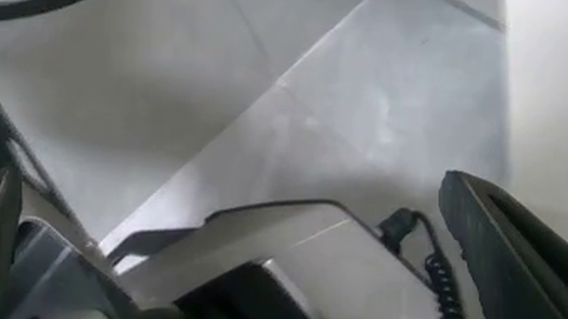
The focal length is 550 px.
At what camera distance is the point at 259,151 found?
947 millimetres

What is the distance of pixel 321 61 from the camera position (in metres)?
0.98

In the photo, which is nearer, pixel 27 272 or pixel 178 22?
pixel 27 272

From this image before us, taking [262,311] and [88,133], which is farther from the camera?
[88,133]

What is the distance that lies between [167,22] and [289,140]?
27.8cm

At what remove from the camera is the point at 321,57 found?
0.98 meters

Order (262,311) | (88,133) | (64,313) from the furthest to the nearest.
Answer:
(88,133) → (262,311) → (64,313)

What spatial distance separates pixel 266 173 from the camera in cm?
92.2

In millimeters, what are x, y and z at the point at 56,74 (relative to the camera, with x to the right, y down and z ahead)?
(-318, -120, 738)

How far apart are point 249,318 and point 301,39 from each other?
56.8 centimetres

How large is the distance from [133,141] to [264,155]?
221mm

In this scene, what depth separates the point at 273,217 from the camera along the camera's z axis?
63.2 centimetres

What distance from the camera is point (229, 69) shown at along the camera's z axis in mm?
947

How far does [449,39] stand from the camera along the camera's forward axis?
90.8 cm

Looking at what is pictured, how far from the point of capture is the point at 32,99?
2.406ft

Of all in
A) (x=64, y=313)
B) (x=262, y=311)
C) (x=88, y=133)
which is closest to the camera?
(x=64, y=313)

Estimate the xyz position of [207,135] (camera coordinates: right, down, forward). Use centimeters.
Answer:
(-14.0, -4.4, 99.2)

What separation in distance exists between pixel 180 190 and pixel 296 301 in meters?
0.44

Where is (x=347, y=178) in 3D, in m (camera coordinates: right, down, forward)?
(0.092, 0.031, 0.867)

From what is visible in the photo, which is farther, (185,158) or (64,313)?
(185,158)

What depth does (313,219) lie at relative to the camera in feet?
2.03

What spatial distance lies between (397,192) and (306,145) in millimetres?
172

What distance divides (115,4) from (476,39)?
53.6 centimetres
